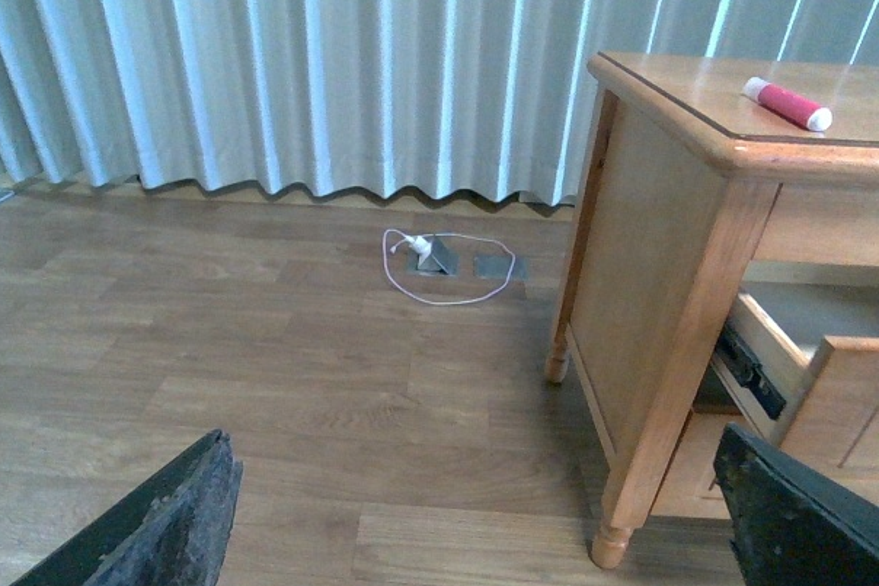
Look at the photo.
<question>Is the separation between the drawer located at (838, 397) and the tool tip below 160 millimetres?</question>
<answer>No</answer>
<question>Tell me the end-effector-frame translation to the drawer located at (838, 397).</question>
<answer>Right: 270 millimetres, down: 156 millimetres and forward: 227 millimetres</answer>
